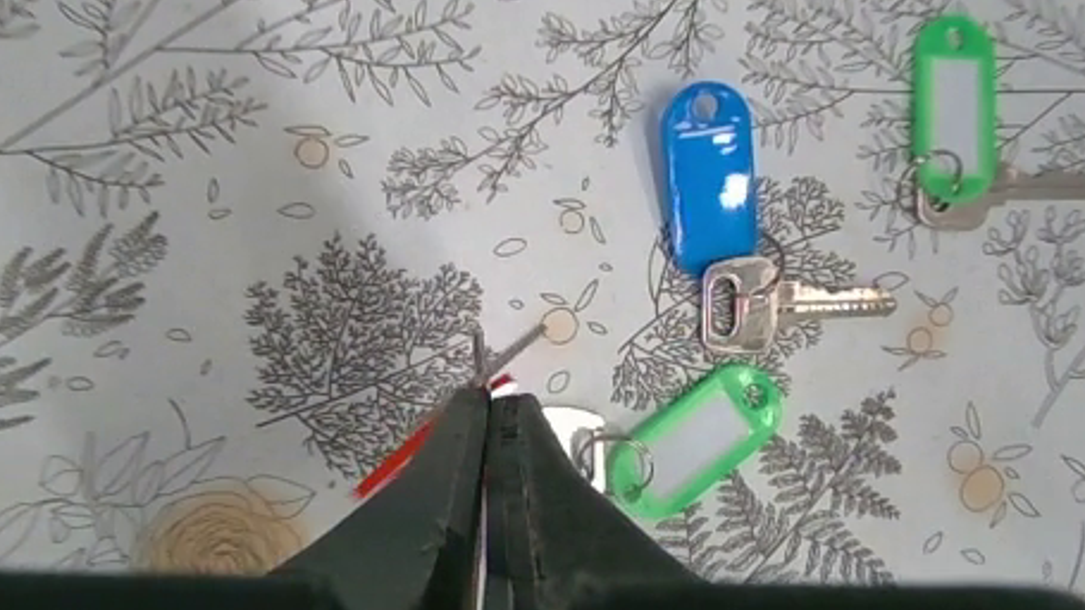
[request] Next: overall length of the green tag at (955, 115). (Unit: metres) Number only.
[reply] 0.048
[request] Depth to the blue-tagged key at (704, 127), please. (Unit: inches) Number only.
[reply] 8.7
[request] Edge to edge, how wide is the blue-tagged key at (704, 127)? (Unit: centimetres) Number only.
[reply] 2.1
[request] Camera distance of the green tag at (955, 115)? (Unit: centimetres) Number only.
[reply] 23.7
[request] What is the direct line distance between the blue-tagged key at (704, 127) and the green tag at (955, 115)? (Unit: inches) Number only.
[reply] 2.8
